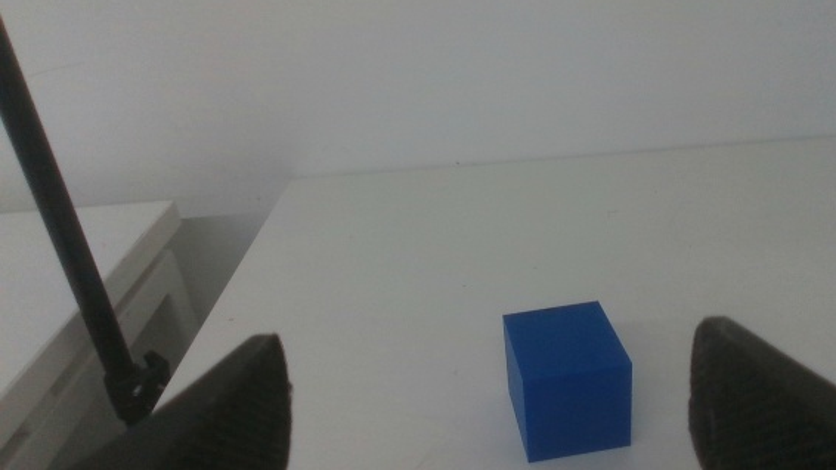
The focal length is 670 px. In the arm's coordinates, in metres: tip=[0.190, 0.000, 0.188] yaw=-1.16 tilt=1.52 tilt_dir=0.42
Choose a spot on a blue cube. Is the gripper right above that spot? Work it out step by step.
Blue cube: pixel (569, 379)
Going straight down, the gripper lands: below the picture
Gap right in the picture ≈ 0.027 m
Gap up in the picture ≈ 0.137 m
Picture right, in the arm's axes = (cos(yaw), sin(yaw)) = (cos(-1.16), sin(-1.16)) = (0.399, -0.917)
Picture up, in the arm's axes = (-sin(yaw), cos(yaw)) = (0.917, 0.399)
Move = gap right × picture right + gap up × picture up = 0.027 × (0.399, -0.917) + 0.137 × (0.917, 0.399) = (0.136, 0.030) m
Target = tip + move = (0.190, 0.000) + (0.136, 0.030) = (0.326, 0.030) m
Length of the move = √(0.136² + 0.030²) = 0.139 m
Lined up (within 0.02 m)? 0.139 ≥ 0.02, so no
